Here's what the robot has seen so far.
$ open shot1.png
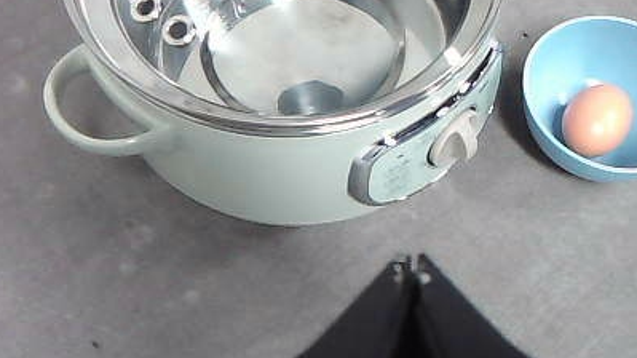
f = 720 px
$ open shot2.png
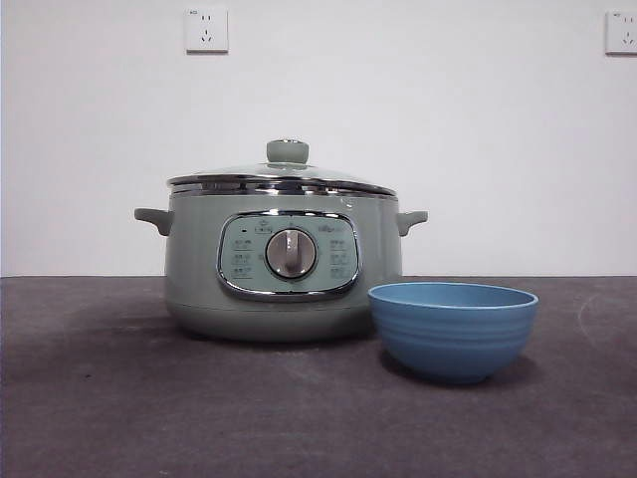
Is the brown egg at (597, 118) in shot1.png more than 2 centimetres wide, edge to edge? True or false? true
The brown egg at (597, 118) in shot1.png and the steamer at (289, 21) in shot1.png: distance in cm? about 22.1 centimetres
